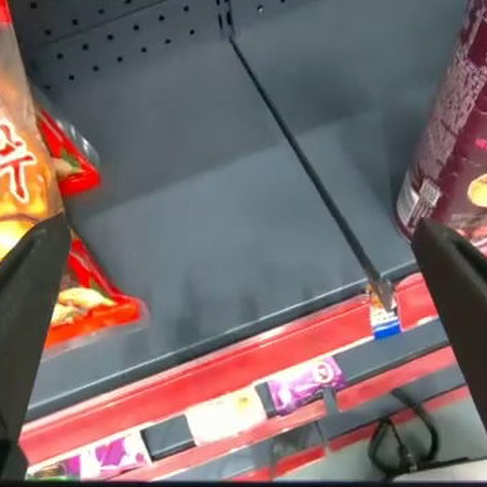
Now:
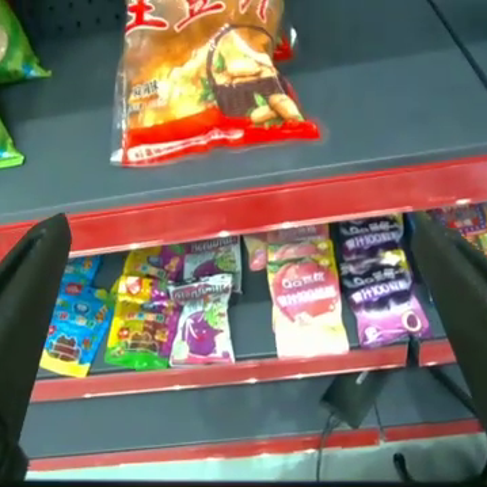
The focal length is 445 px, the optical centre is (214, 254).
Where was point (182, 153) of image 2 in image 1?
out of view
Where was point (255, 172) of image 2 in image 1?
[67, 390]
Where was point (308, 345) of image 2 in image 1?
[224, 421]
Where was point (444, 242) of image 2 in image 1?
on the gripper
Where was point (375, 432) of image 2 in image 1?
[319, 443]
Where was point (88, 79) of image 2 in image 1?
out of view
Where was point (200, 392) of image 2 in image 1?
hidden
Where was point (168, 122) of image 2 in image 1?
out of view
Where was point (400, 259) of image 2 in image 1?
hidden
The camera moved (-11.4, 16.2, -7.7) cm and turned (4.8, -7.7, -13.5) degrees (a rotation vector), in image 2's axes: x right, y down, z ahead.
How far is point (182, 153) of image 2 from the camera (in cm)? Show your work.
Match in image 1: out of view, so can't triangulate
Depth by eye ~ 39.7 cm
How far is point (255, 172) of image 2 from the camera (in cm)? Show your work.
Match in image 1: (67, 390)
Lens distortion: small
Without the rotation = (67, 390) rotated by (-4.8, 7.7, 13.5) degrees = (96, 394)
Shift in y = 394 - 172 = 222 px
Pixels from centre = 394 - 254 = 140 px
Depth = (focal length * move down - pixels from centre * move ahead) / shift = (445 * 16.2 - 140 * (-7.7)) / 222 = (7209 - (-1078)) / 222 = 8287 / 222 = 37.3 cm
